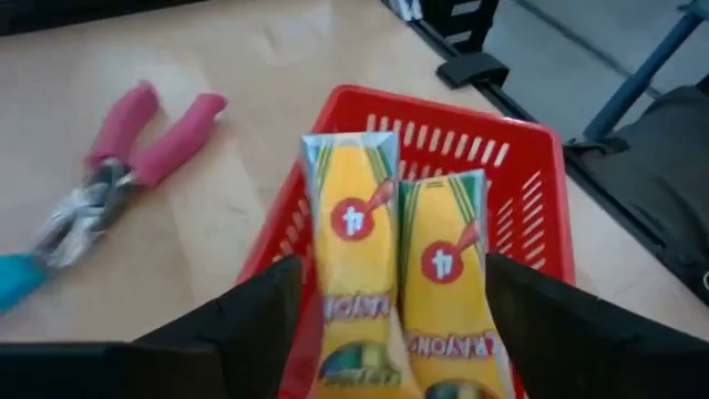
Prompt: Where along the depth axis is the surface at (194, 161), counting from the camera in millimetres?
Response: 222 mm

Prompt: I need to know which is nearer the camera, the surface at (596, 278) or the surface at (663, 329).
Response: The surface at (663, 329)

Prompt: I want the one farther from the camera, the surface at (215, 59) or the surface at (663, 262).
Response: The surface at (215, 59)

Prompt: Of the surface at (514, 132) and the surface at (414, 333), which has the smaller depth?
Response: The surface at (414, 333)

